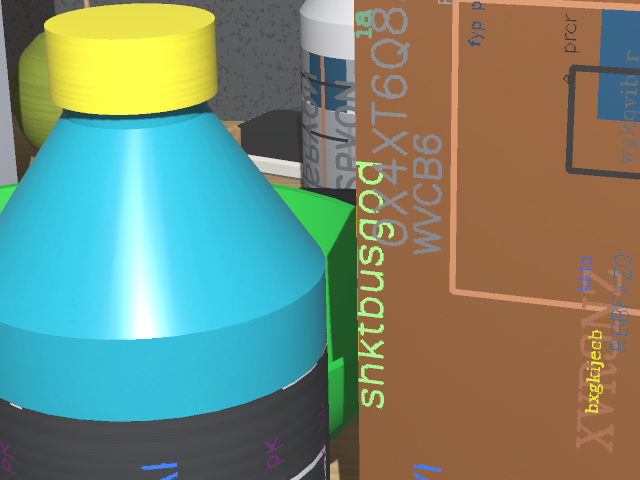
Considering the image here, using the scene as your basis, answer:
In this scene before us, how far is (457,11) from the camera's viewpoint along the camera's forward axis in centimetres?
25.9

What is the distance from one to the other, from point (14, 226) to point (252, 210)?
4.2cm

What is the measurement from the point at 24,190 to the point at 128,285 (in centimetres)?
3.0

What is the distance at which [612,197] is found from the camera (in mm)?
261

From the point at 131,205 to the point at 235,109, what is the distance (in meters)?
0.802

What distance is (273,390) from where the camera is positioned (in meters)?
0.268

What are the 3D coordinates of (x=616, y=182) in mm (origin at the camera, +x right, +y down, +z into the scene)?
(51, -10, 260)

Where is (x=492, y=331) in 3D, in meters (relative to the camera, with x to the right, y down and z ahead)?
(0.031, 0.017, 0.277)

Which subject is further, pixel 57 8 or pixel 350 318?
pixel 57 8

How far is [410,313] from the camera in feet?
0.924

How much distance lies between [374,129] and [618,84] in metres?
0.044

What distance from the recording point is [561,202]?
26.4 cm

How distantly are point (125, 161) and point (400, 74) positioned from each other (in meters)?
0.050

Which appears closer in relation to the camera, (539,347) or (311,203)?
(539,347)

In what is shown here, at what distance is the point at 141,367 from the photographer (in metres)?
0.255

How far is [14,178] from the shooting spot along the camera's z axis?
622mm

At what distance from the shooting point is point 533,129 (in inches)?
10.30

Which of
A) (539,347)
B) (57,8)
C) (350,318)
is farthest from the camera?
(57,8)

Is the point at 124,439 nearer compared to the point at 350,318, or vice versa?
the point at 124,439

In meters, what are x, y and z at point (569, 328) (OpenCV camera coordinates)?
(0.045, 0.016, 0.272)

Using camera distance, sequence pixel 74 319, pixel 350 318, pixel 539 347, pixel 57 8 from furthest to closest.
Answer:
pixel 57 8 → pixel 350 318 → pixel 539 347 → pixel 74 319

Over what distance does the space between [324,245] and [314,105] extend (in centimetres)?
11.0

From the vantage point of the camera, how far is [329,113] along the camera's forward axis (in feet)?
1.869
